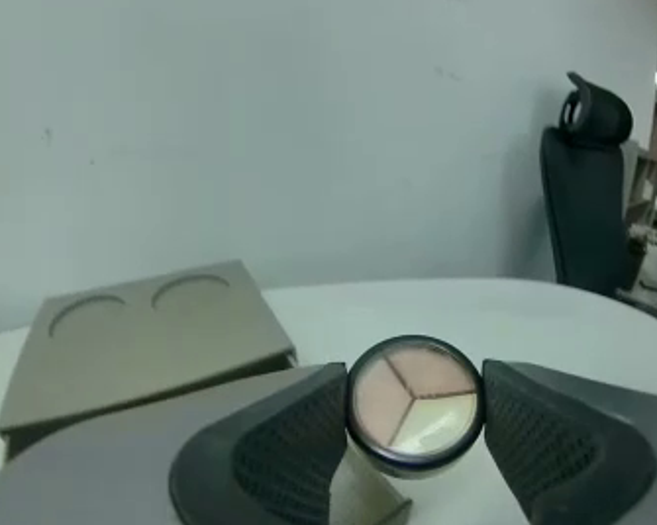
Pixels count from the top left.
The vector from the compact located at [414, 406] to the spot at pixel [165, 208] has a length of 38.8 centimetres.
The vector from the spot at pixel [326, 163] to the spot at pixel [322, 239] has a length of 12.0 centimetres.
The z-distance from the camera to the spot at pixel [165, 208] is 37.6 centimetres.
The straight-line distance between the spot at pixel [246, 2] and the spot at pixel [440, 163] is 40.5 centimetres.
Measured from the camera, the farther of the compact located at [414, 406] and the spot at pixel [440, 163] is the spot at pixel [440, 163].
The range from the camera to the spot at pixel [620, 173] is 56.9 centimetres.
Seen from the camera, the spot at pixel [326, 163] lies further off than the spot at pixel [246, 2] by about 12.9 centimetres.
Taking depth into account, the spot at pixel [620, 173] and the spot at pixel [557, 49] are 42.4 centimetres apart.
